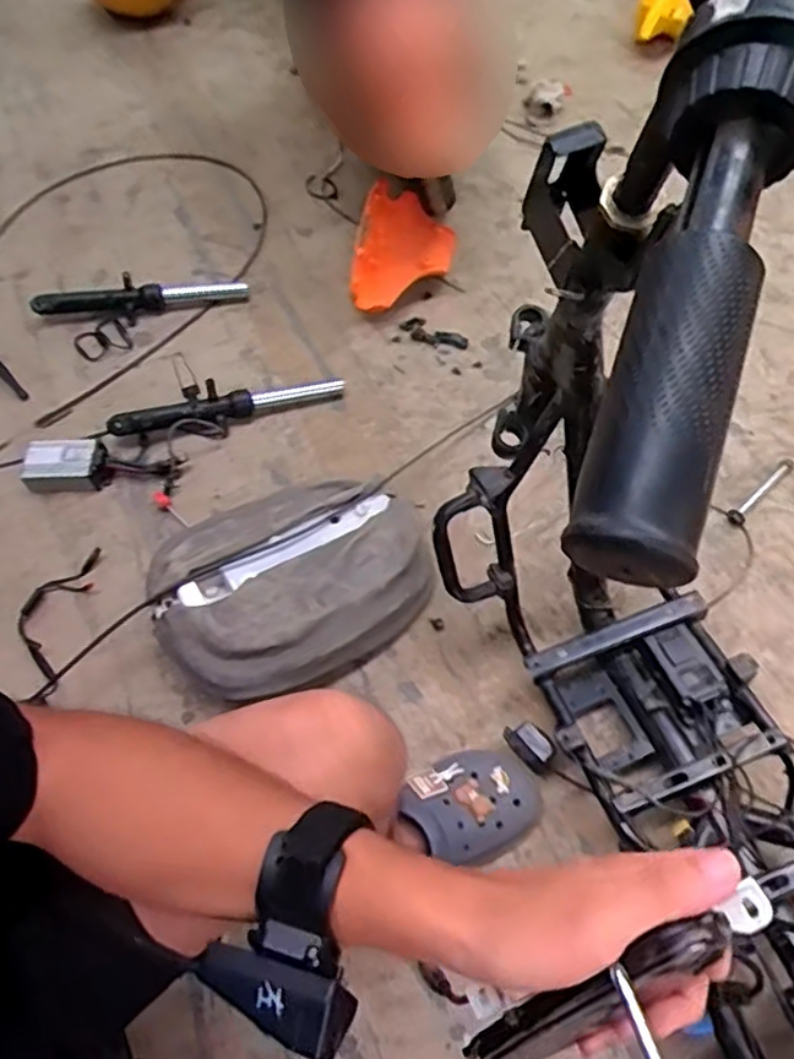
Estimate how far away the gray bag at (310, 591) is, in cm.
88.9
